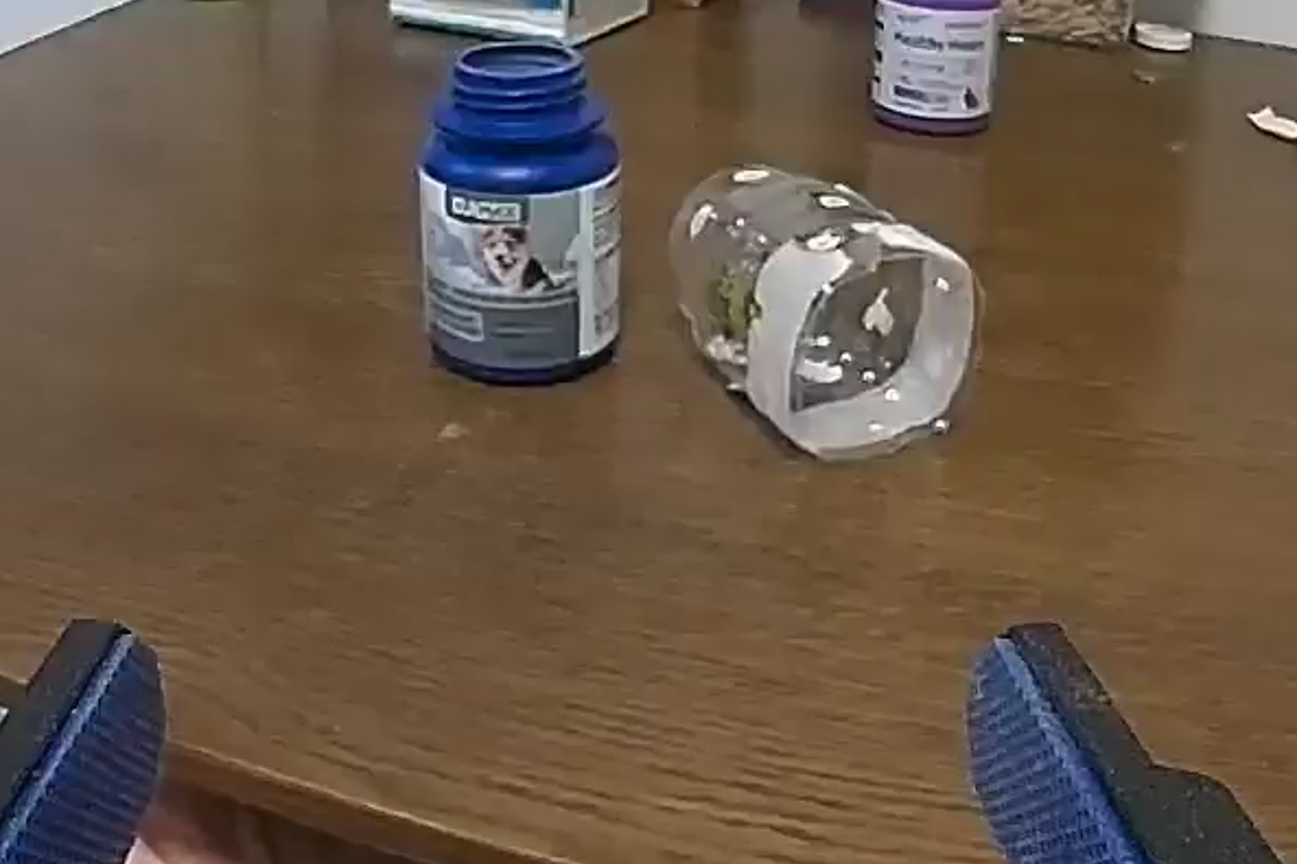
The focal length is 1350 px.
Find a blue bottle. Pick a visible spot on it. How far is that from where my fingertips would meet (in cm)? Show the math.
Where the fingertips would meet: at (575, 647), depth ≈ 12.9 cm
Blue bottle: at (517, 215), depth ≈ 40.1 cm
Ahead = object depth − fingertip depth = 40.1 − 12.9 = 27.2 cm
Right of the fingertips ≈ -1.5 cm
Down from the fingertips ≈ -5.5 cm
Straight-line distance = √(ahead² + right² + down²) = √(27.2² + (-1.5)² + (-5.5)²) = 27.8 cm
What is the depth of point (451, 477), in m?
0.382
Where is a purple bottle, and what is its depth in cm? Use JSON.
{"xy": [932, 29], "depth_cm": 63.0}
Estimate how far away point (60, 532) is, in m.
0.355
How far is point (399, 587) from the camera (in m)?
0.336
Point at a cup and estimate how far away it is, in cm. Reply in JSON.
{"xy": [834, 313], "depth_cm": 37.0}
